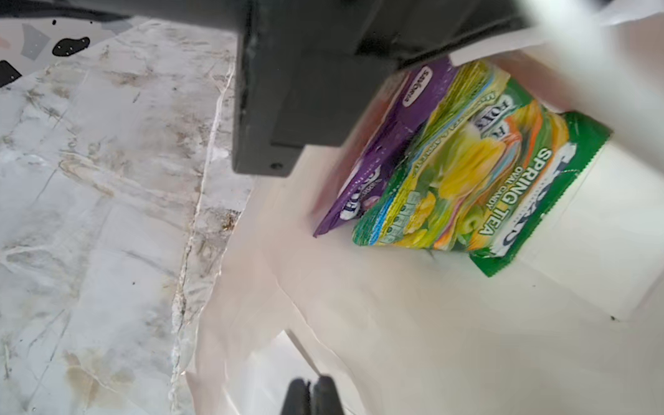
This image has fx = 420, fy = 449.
> How much distance lies between the green-yellow snack @ 481,179 and the spot at pixel 56,382, point to point, in centimetres? Answer in a sentence.
The straight-line distance between the green-yellow snack @ 481,179 and the spot at pixel 56,382 is 31.8 cm.
> How far is the spot at pixel 469,209 from the purple snack @ 388,140, in centimetres? Answer in a sentence.
The direct distance between the spot at pixel 469,209 and the purple snack @ 388,140 works out to 8.4 cm.
> Judging from the image, how far is the spot at pixel 2,228 from the spot at pixel 554,240, in centimetres? Answer in a sentence.
Going straight from the spot at pixel 2,228 to the spot at pixel 554,240 covers 45.2 cm.
> Guess how far the purple snack @ 388,140 is from the lens. Report lengths in centimetres. Use a full sentence.
The distance from the camera to the purple snack @ 388,140 comes out to 23.9 cm.
> what depth is the green-yellow snack @ 481,179 at
Report lengths in centimetres. Answer in a sentence.
The estimated depth of the green-yellow snack @ 481,179 from the camera is 27.1 cm.
> Give me the range from the camera to the spot at pixel 417,103. Report lengths in centimetres. Answer in a sentence.
Measured from the camera, the spot at pixel 417,103 is 22.9 cm away.
